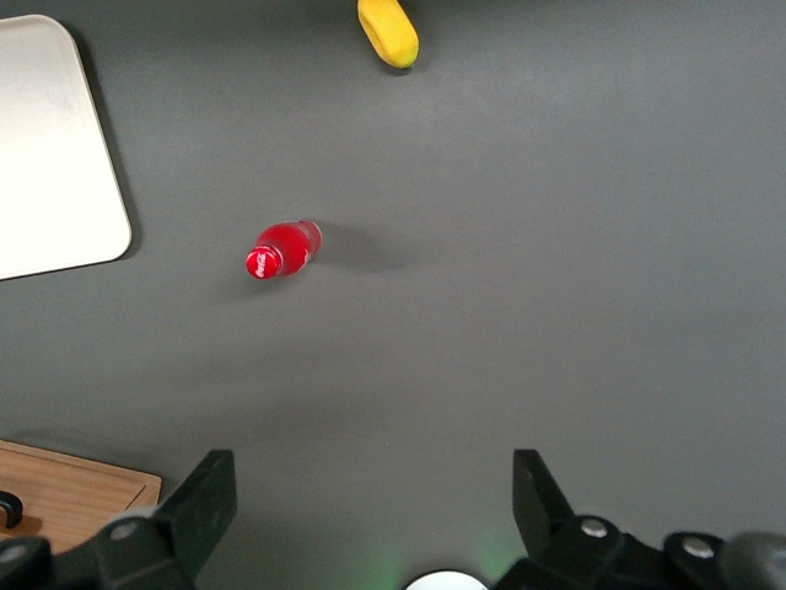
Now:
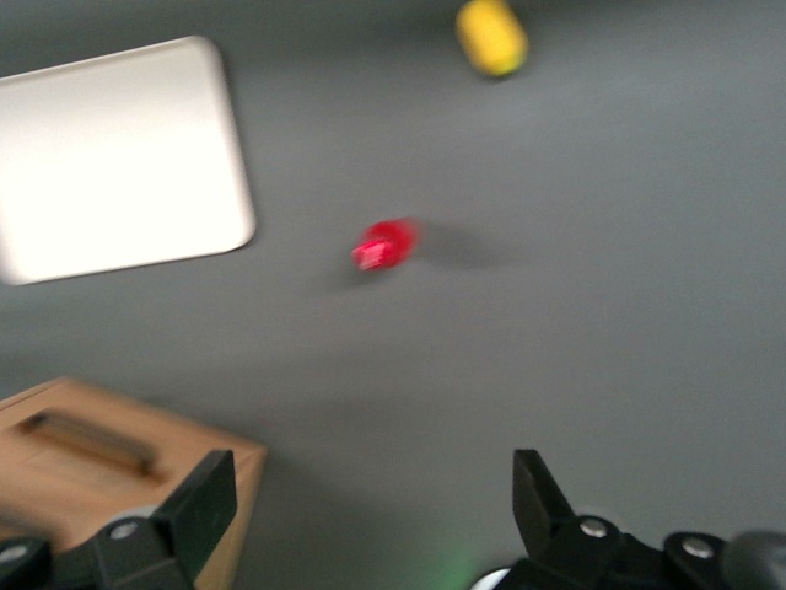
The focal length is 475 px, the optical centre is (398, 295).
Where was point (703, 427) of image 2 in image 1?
[610, 416]
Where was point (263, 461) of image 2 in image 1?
[157, 493]
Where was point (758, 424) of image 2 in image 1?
[658, 409]
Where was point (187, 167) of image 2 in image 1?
[45, 166]
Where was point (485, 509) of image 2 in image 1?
[406, 518]
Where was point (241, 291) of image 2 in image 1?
[123, 307]
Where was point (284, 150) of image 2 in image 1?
[164, 146]
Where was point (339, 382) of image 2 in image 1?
[243, 400]
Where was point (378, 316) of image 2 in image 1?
[282, 326]
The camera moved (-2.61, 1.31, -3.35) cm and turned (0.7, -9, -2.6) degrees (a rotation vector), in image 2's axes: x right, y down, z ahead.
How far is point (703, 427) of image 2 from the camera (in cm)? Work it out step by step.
In image 1: (610, 416)
Lens distortion: small
Corrected for the turn = (610, 416) rotated by (-0.7, 9, 2.6) degrees = (701, 445)
Disparity in y = 445 − 427 = 18 px
Pixels from centre = 445 − 295 = 150 px
Depth = (focal length × move down − pixels from centre × move ahead) ÷ disparity = (475 × 1.31 − 150 × (-3.35)) ÷ 18 = (622.25 − (-502.5)) ÷ 18 = 1124.75 ÷ 18 = 62.5 cm
